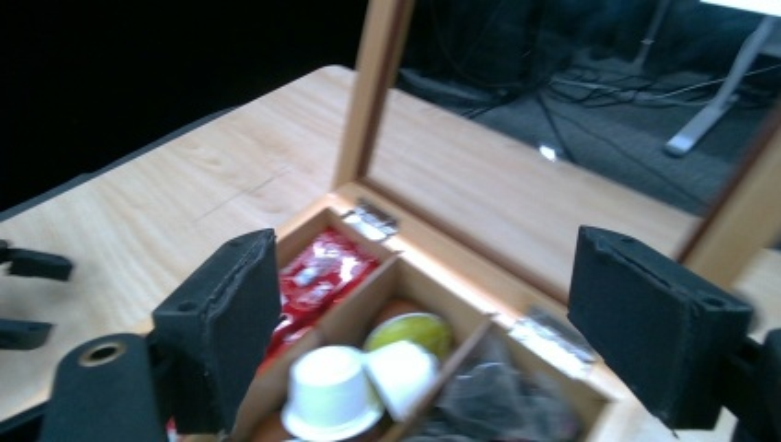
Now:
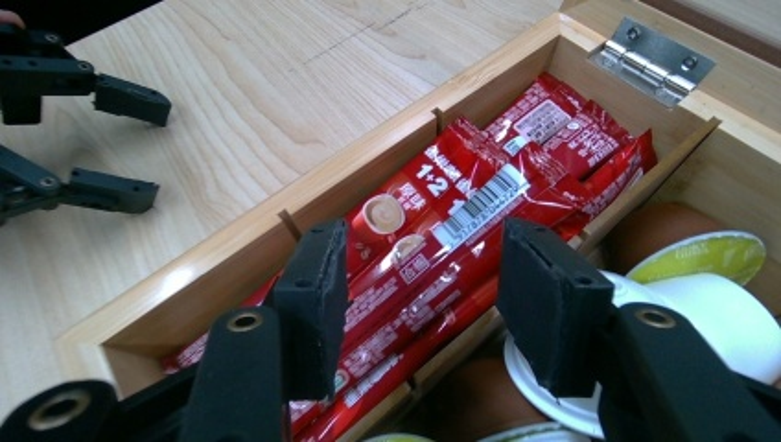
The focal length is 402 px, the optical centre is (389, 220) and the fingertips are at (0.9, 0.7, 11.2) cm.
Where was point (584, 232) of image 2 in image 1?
[319, 323]
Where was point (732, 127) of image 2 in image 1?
[409, 255]
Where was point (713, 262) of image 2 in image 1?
[410, 332]
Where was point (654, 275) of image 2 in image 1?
[376, 345]
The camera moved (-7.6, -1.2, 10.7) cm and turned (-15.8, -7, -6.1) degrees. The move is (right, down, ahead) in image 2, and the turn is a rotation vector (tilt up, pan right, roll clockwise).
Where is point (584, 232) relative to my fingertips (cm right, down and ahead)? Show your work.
Match in image 1: (319, 323)
Lens distortion: small
With the camera's turn undone = (319, 323) rotated by (15.8, 7, 6.1) degrees = (366, 204)
Parallax in x = 366 - 584 = -218 px
Pixels from centre = 366 - 389 = -23 px
Depth = (focal length * move right - pixels from centre * move ahead) / parallax = (402 * (-7.6) - (-23) * 10.7) / (-218) = (-3055.2 - (-246.1)) / (-218) = -2809.1 / (-218) = 12.9 cm
Right of the camera = (x - centre x) * depth / focal length = (584 - 389) * 12.9 / 402 = 6.3 cm
Down from the camera = (y - centre y) * depth / focal length = (232 - 220) * 12.9 / 402 = 0.4 cm
From the fingertips = (right, down, depth) - fingertips = (6.3, 0.4, 12.9) - (0.9, 0.7, 11.2) = (5.4, -0.3, 1.7) cm
Between the fingers? no
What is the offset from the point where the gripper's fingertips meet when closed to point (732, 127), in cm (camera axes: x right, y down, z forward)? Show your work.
Match in image 1: (409, 255)
Lens distortion: small
With the camera's turn undone = (409, 255) rotated by (15.8, 7, 6.1) degrees = (462, 148)
Parallax in x = 462 - 732 = -270 px
Pixels from centre = 462 - 389 = 73 px
Depth = (focal length * move right - pixels from centre * move ahead) / parallax = (402 * (-7.6) - 73 * 10.7) / (-270) = (-3055.2 - 781.1) / (-270) = -3836.3 / (-270) = 14.2 cm
Right of the camera = (x - centre x) * depth / focal length = (732 - 389) * 14.2 / 402 = 12.1 cm
Down from the camera = (y - centre y) * depth / focal length = (127 - 220) * 14.2 / 402 = -3.3 cm
From the fingertips = (right, down, depth) - fingertips = (12.1, -3.3, 14.2) - (0.9, 0.7, 11.2) = (11.2, -4.0, 3.0) cm
Between the fingers? no
